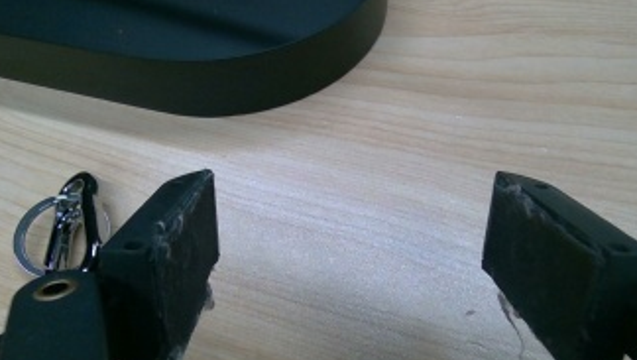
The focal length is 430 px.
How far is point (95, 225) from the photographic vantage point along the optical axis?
141 millimetres

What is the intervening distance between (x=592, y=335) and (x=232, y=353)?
92 mm

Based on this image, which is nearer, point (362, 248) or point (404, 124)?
point (362, 248)

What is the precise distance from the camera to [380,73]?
0.18 meters

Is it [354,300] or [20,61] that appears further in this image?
[20,61]

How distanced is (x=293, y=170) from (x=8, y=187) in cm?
10.7

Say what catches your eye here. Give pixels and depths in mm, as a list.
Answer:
- carabiner [61, 223]: 141 mm

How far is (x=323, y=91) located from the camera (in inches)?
7.05

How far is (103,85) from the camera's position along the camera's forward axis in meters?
0.17

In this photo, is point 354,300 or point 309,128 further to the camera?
point 309,128

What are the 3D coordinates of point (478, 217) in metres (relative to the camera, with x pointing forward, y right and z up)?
(0.145, 0.054, -0.013)

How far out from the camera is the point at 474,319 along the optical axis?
0.415 feet

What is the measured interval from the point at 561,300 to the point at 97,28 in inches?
8.66

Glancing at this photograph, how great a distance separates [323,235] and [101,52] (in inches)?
4.12

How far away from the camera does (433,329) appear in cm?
12.5

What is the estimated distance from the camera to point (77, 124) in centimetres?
17.4

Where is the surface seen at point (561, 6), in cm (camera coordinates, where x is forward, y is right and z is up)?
(20.4, 11.6, 8.2)

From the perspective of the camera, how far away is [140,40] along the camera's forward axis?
199 mm
